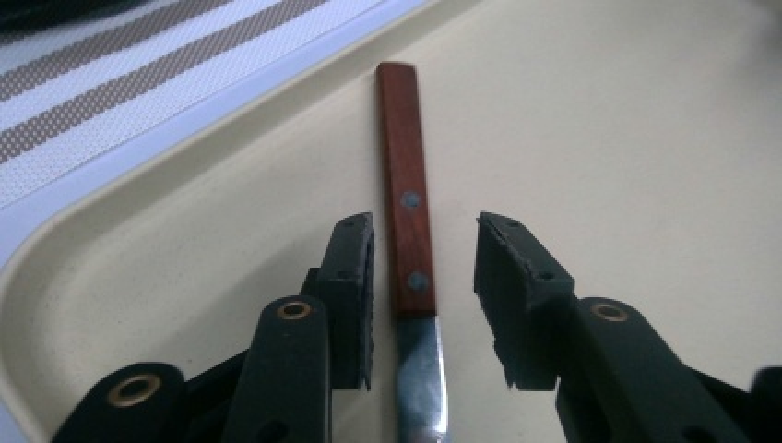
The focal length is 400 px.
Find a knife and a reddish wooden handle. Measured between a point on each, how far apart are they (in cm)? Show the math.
Knife: at (421, 397), depth ~ 11.6 cm
Reddish wooden handle: at (408, 205), depth ~ 13.7 cm
Offset in the image plane ~ 5.7 cm
Depth offset = 13.7 - 11.6 = 2.1 cm
Straight-line distance = sqrt(offset in the image plane**2 + depth offset**2) = sqrt(5.7**2 + 2.1**2) = 6.1 cm
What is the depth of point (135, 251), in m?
0.12
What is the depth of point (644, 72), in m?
0.20
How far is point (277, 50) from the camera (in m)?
0.17
